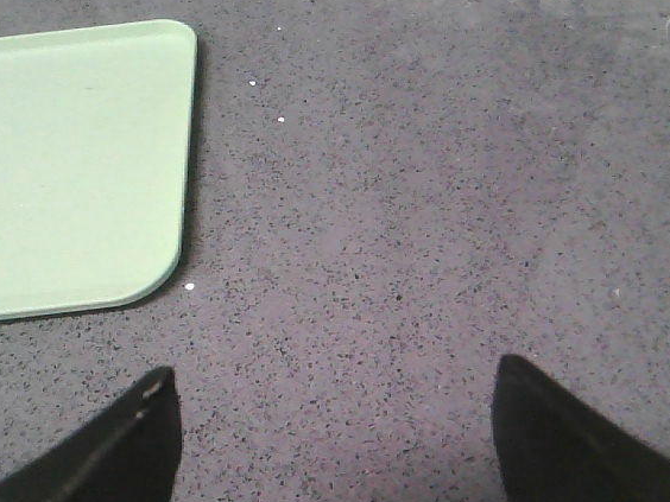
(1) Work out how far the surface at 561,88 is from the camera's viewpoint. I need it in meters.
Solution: 0.410 m
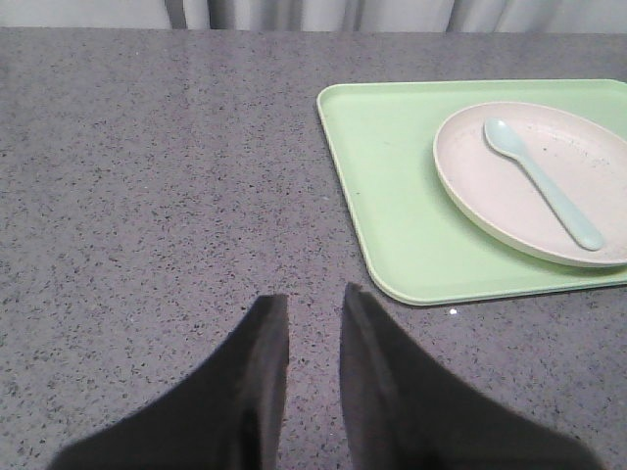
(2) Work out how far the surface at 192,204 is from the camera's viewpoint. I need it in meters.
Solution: 0.383 m
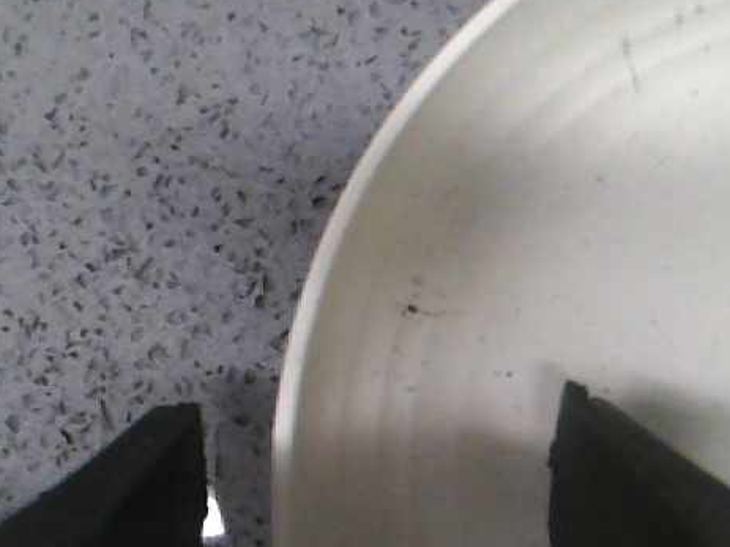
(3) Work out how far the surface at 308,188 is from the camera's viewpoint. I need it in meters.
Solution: 0.148 m
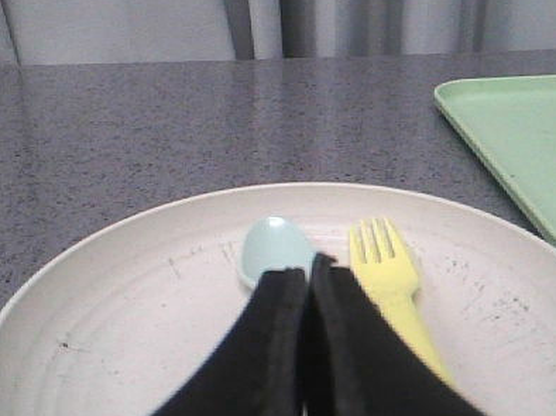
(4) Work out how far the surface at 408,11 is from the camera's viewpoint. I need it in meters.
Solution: 0.632 m
